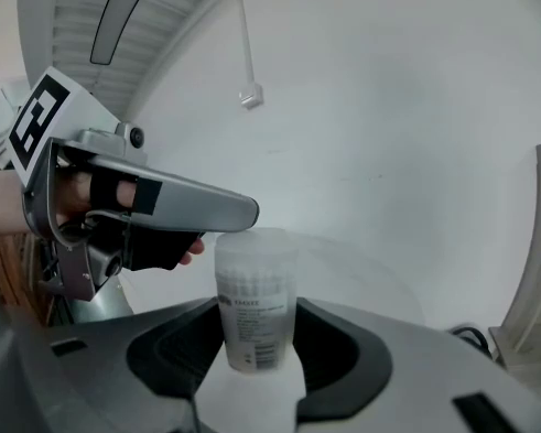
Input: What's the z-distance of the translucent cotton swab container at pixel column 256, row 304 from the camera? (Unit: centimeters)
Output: 7.2 centimeters
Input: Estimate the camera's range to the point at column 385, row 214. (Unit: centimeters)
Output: 46.1 centimeters
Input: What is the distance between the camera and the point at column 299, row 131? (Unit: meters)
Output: 0.558 meters
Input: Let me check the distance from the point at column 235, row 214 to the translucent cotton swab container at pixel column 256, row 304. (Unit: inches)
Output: 2.1 inches
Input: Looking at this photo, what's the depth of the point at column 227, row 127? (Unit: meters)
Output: 0.729 meters
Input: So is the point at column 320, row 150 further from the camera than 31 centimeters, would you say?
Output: Yes
